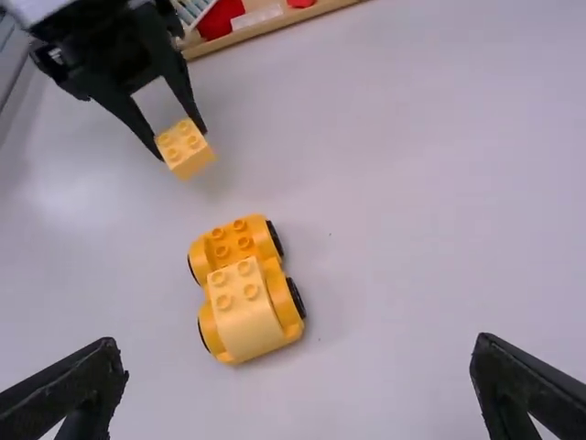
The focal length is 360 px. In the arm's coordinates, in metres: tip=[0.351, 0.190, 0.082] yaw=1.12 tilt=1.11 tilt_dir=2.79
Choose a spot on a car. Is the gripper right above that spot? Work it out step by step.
Car: pixel (244, 291)
Where the gripper would land: (343, 424)
Error right in the image ≈ -0.045 m
Error up in the image ≈ 0.061 m
Image right, in the arm's axes = (cos(yaw), sin(yaw)) = (cos(1.12), sin(1.12)) = (0.436, 0.900)
Image up, in the arm's axes = (-sin(yaw), cos(yaw)) = (-0.900, 0.436)
Move = error right × image right + error up × image up = -0.045 × (0.436, 0.900) + 0.061 × (-0.900, 0.436) = (-0.075, -0.014) m
Goal = tip + move = (0.351, 0.190) + (-0.075, -0.014) = (0.276, 0.176) m
Distance to move = √((-0.075)² + (-0.014)²) = 0.076 m
Lined up (within 0.02 m)? 0.076 ≥ 0.02, so no
